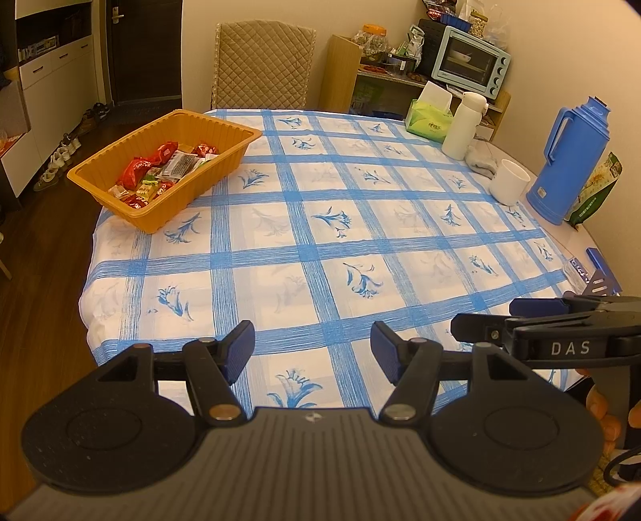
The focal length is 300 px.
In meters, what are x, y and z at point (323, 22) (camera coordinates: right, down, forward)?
(0.048, -1.123, 1.136)

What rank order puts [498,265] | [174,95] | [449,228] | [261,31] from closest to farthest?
[498,265], [449,228], [261,31], [174,95]

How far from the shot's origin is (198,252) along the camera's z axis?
0.36m

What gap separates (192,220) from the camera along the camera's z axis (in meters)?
0.40

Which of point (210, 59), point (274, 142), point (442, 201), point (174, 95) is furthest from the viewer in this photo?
point (174, 95)

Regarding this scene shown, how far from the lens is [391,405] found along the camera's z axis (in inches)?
2.43

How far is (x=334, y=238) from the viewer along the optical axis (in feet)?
1.38

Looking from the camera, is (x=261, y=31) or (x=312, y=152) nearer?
(x=312, y=152)

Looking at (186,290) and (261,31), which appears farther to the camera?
(261,31)

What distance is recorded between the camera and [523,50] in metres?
0.98

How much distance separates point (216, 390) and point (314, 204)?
16.30 inches

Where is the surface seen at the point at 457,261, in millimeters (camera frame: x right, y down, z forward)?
(226, 12, 430)

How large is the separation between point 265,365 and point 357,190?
342mm

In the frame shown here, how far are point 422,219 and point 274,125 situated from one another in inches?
15.74

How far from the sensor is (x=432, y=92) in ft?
2.26

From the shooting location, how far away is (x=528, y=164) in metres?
1.18

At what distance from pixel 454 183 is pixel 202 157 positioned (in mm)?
528

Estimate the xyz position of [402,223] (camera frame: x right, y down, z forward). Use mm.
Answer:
(143, -49, 469)

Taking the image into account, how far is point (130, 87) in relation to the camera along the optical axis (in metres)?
2.35

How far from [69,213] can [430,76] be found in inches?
83.97

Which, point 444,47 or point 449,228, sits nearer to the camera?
point 449,228

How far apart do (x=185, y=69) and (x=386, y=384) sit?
156.1 cm

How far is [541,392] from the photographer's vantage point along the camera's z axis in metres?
0.05
